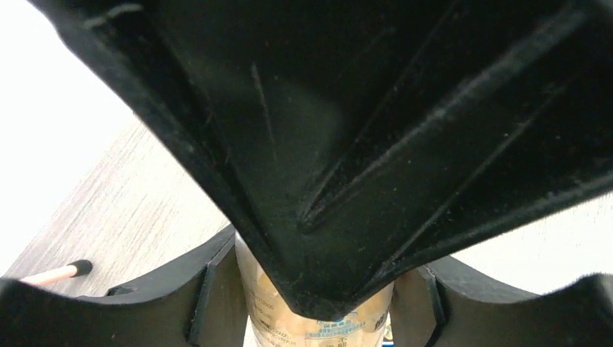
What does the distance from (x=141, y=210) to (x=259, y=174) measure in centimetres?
48.6

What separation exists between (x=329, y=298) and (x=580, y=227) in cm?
36.4

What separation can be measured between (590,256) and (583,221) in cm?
3.6

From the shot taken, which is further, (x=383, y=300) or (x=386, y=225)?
(x=383, y=300)

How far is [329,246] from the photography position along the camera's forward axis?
69 millimetres

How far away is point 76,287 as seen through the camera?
0.458m

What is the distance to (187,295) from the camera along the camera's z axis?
0.073 meters

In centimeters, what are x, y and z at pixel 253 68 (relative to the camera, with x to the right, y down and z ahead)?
(-0.7, -1.4, 4.8)

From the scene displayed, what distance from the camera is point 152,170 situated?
0.529 m

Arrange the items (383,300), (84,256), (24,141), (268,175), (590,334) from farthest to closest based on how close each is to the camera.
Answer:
(24,141), (84,256), (383,300), (268,175), (590,334)

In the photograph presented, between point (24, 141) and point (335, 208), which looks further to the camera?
point (24, 141)

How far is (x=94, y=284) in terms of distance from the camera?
45.4 centimetres

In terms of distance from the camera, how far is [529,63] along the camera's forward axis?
0.133 feet

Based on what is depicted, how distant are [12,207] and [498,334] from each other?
642mm

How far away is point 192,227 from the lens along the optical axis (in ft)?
1.504

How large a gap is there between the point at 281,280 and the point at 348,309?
0.064 ft

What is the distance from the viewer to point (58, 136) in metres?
0.549

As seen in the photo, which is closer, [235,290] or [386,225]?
[386,225]

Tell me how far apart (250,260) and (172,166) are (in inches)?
18.01

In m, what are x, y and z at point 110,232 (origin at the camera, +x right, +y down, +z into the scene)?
(-0.260, 0.079, 0.490)

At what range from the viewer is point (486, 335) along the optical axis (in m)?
0.053

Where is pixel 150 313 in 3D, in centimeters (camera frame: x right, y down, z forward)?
(-2.4, 2.2, 5.7)

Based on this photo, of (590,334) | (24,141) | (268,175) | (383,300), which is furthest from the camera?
(24,141)
